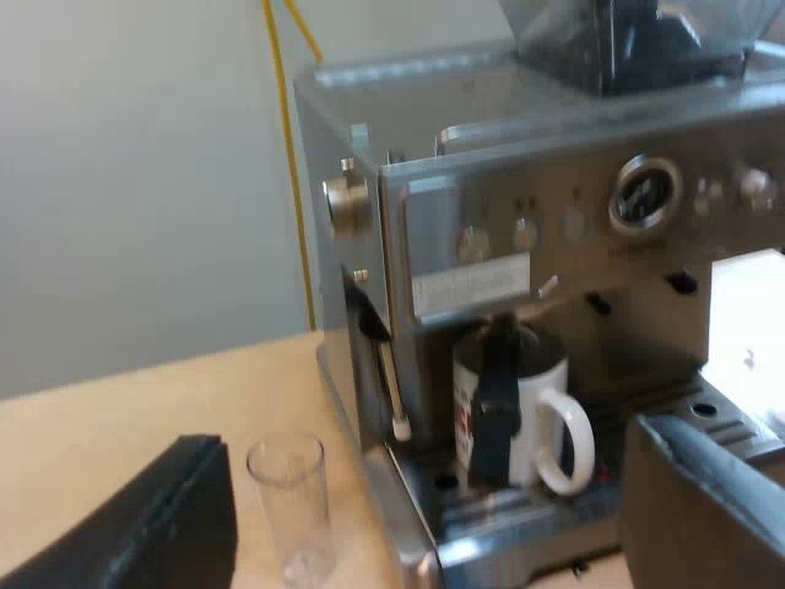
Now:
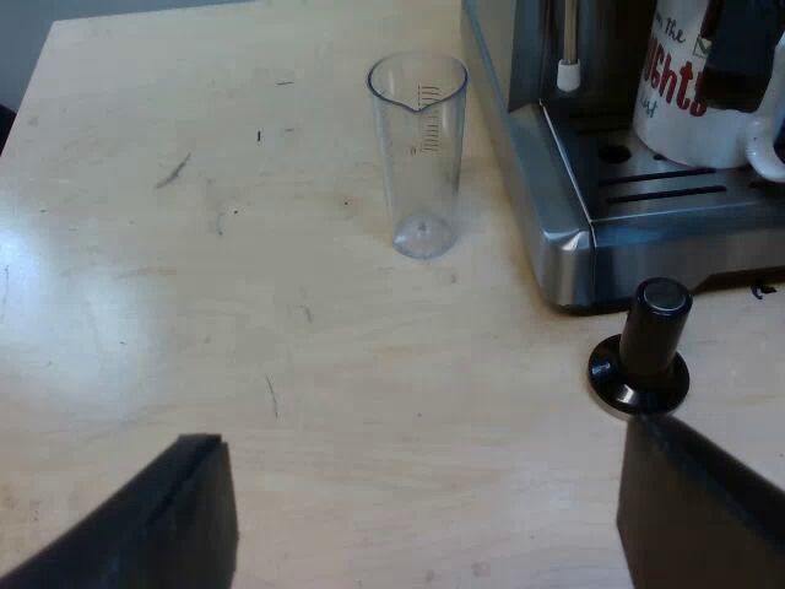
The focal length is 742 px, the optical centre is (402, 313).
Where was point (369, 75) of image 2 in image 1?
[247, 460]
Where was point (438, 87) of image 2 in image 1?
[303, 458]
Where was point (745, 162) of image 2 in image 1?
[540, 479]
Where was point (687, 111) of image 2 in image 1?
hidden
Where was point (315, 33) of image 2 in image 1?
[199, 389]
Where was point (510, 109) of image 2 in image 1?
[364, 450]
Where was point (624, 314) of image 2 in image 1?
out of view
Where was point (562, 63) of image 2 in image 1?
[395, 419]
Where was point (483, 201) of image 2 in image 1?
[354, 526]
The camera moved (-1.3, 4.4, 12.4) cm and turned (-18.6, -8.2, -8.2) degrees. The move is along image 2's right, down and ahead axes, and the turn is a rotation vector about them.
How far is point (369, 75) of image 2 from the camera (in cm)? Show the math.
Match in image 1: (247, 460)
Lens distortion: small
Corrected for the turn = (247, 460) rotated by (18.6, 8.2, 8.2) degrees = (355, 201)
Shift in y = 201 - 75 = 126 px
Pixels from centre = 201 - 313 = -112 px
Depth = (focal length * move down - pixels from centre * move ahead) / shift = (742 * 4.4 - (-112) * 12.4) / 126 = (3264.8 - (-1388.8)) / 126 = 4653.6 / 126 = 36.9 cm
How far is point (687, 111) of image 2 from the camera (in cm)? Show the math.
Match in image 1: hidden, so can't triangulate
Depth by eye ~ 39.0 cm
